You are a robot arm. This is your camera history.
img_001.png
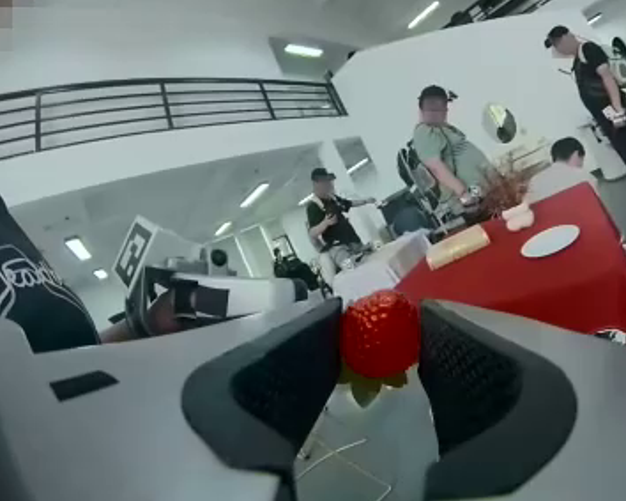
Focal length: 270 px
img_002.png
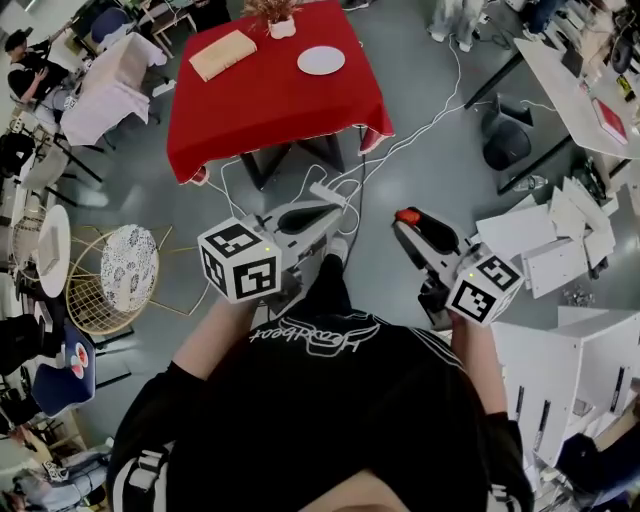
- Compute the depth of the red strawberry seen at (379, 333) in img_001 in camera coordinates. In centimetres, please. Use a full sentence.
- The picture puts the red strawberry seen at (379, 333) in img_001 at a depth of 11.1cm.
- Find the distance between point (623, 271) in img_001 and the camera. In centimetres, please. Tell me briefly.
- Point (623, 271) in img_001 is at a depth of 27.2cm.
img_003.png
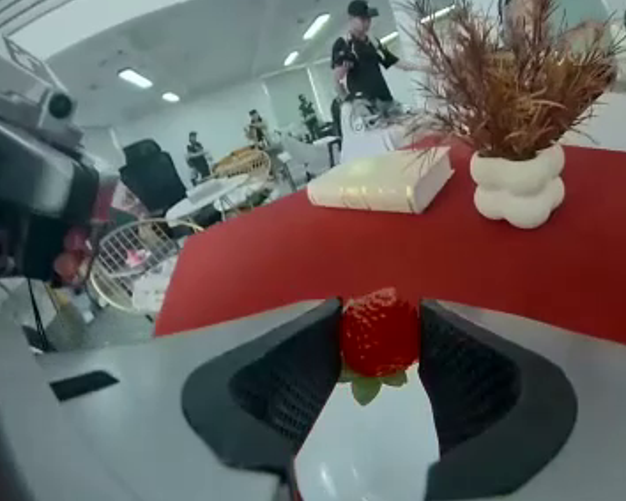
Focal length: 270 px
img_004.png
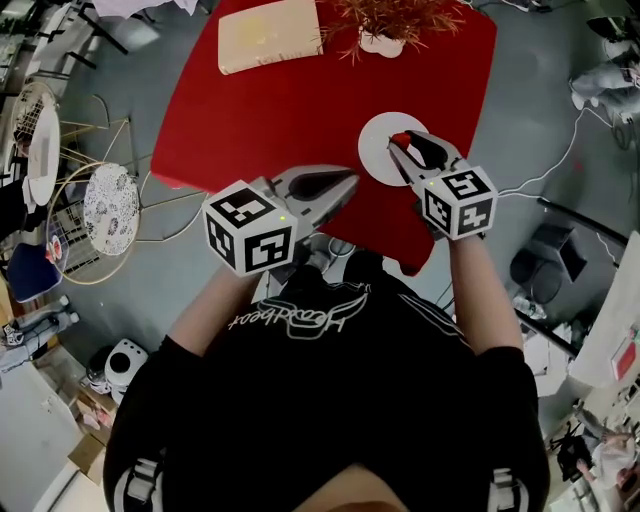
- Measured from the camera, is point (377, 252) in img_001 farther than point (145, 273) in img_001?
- Yes.
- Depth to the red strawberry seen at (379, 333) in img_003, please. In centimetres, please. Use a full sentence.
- The red strawberry seen at (379, 333) in img_003 appears at a camera distance of 11.0cm.
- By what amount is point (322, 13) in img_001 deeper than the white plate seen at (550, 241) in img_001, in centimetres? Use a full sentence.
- With the white plate seen at (550, 241) in img_001 set to zero depth, point (322, 13) in img_001 sits at 414.6cm.
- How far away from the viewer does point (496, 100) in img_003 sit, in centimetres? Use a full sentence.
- From the look of it, point (496, 100) in img_003 is 16.2cm from the camera.
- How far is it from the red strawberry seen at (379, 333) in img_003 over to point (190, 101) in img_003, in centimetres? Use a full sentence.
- A straight line from the red strawberry seen at (379, 333) in img_003 to point (190, 101) in img_003 would be 499.2cm long.
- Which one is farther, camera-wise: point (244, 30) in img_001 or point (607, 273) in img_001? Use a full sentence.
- Of point (244, 30) in img_001 and point (607, 273) in img_001, the one farther from the camera is point (244, 30) in img_001.
